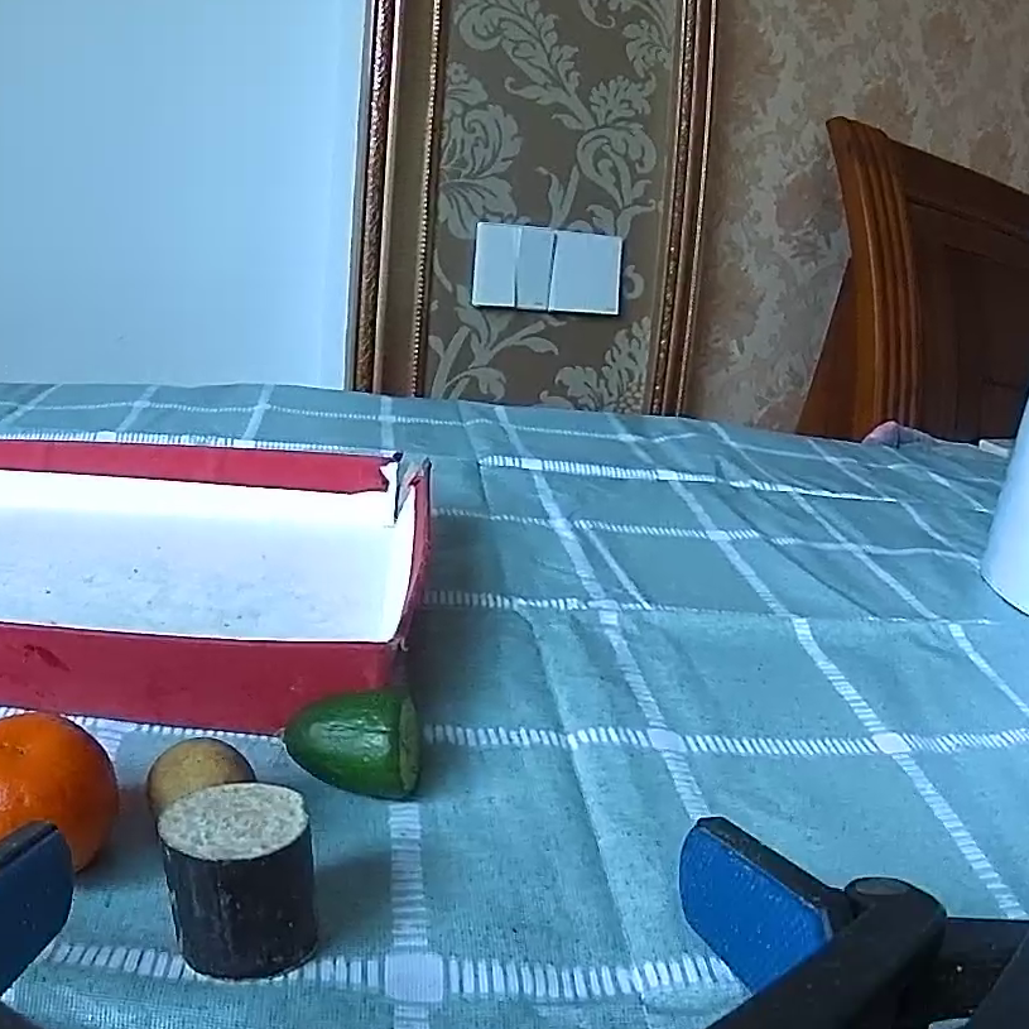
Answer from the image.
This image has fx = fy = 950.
Where along the depth axis is the dark cut cylinder seen at 236,842, counting from the camera?

19.5 centimetres

Is the breadth of the green fruit seen at 362,740 smaller than 9 centimetres? Reply YES or NO.

YES

Is the dark cut cylinder seen at 236,842 small enough across to fit a 2 centimetres opening? Reply YES or NO.

NO

